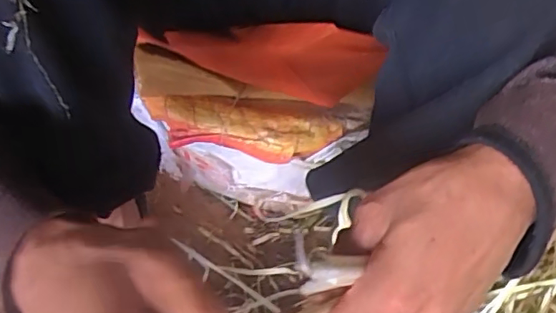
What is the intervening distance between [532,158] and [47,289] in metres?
0.21

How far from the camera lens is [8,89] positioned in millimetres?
317

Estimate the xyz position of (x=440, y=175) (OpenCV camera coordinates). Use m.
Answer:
(0.073, 0.008, 0.247)

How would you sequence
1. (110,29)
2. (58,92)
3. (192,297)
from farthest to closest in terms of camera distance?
1. (110,29)
2. (58,92)
3. (192,297)

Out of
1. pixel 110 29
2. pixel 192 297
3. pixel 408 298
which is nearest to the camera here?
pixel 192 297

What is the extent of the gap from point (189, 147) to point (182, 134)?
0.03 metres

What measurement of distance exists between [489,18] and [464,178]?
86 mm

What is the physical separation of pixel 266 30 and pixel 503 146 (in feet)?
0.99

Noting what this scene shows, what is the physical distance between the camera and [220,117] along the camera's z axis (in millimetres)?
548

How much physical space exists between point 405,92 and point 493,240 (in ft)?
0.45

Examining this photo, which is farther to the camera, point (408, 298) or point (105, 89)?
point (105, 89)

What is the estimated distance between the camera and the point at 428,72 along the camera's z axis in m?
0.32

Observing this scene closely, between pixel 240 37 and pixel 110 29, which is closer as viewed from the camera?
pixel 110 29

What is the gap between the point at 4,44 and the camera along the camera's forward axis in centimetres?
28.2

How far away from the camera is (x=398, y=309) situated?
0.23 metres

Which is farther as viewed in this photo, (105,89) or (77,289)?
(105,89)

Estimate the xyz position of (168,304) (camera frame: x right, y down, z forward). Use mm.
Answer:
(-41, 55, 205)

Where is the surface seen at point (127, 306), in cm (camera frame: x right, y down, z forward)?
(-5.5, 5.5, 20.1)

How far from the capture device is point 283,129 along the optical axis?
1.783ft

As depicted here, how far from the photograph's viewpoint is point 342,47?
1.597ft

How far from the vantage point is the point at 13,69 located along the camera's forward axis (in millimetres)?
302

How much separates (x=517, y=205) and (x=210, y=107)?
366 millimetres

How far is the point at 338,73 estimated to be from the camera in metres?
0.50
